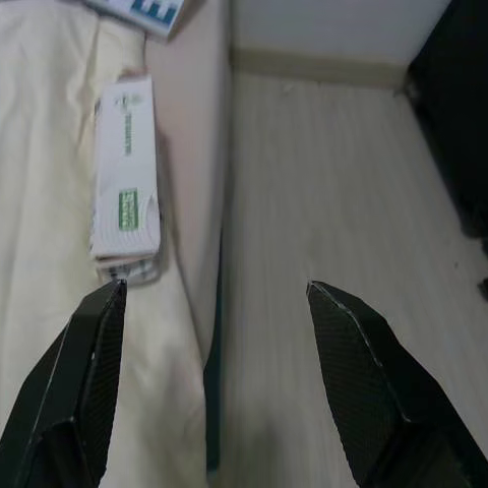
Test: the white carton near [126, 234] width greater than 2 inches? Nope.
